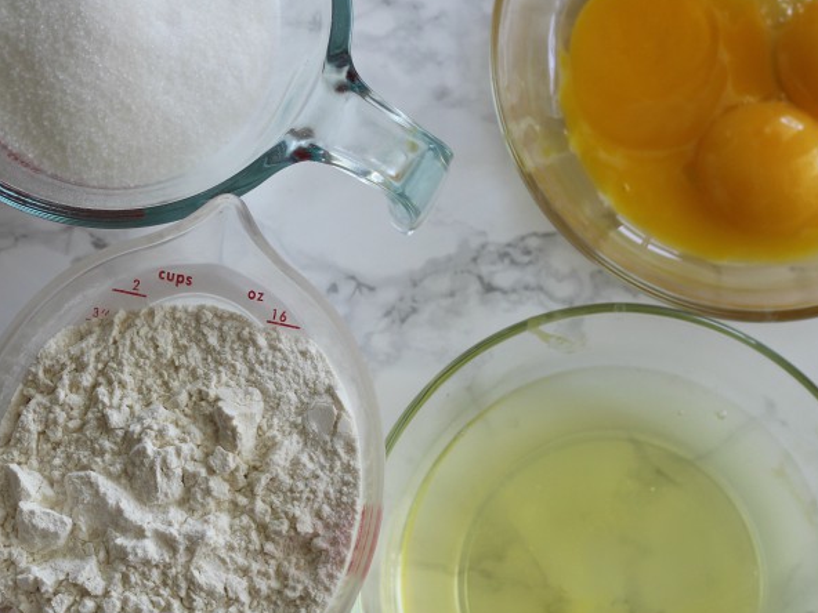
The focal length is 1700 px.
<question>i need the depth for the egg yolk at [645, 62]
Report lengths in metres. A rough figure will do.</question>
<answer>0.43m</answer>
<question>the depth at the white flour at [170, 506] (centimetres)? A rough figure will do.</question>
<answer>40cm</answer>
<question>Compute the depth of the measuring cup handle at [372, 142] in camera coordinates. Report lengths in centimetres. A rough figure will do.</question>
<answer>42cm</answer>
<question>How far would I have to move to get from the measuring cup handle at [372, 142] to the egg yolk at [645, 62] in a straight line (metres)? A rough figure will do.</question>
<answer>0.08m</answer>
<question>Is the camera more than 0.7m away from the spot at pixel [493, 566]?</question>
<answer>no</answer>
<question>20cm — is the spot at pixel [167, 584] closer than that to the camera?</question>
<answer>no</answer>
